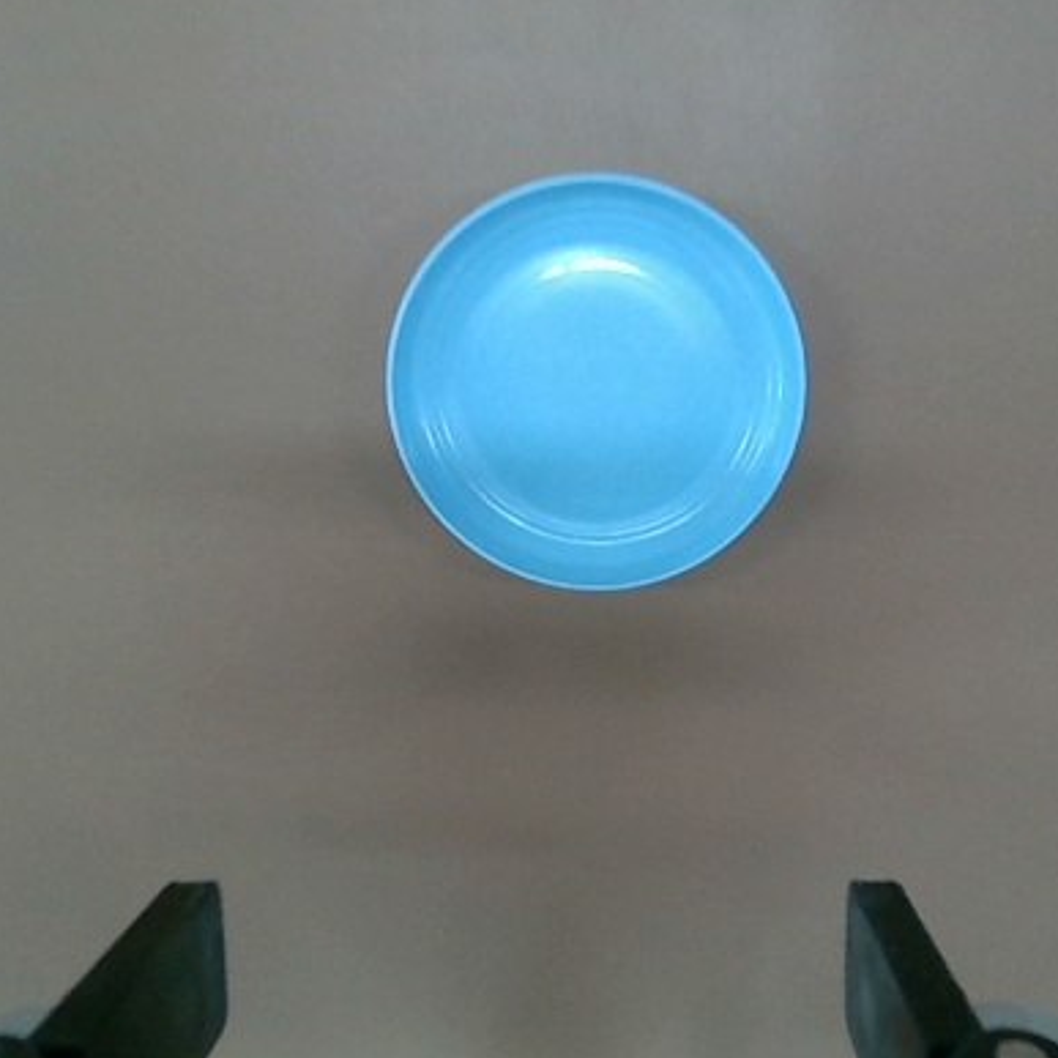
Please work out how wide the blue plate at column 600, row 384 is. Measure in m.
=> Approximately 0.197 m.
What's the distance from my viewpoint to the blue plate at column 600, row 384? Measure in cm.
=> The depth is 52.2 cm.
